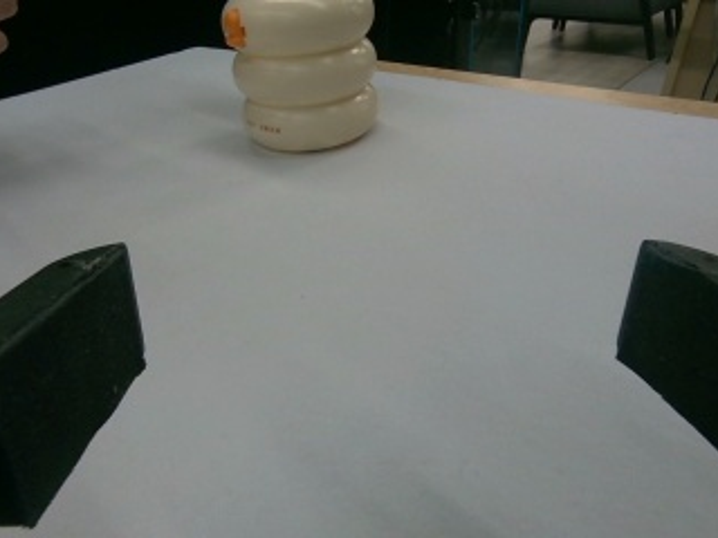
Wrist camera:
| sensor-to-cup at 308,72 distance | 31.0 cm |
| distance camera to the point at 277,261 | 24.1 cm |
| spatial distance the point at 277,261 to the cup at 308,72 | 14.0 cm |
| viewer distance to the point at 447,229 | 25.3 cm |
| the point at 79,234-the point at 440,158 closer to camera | the point at 79,234 |
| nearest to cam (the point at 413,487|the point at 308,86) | the point at 413,487 |
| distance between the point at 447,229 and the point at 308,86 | 14.0 cm |
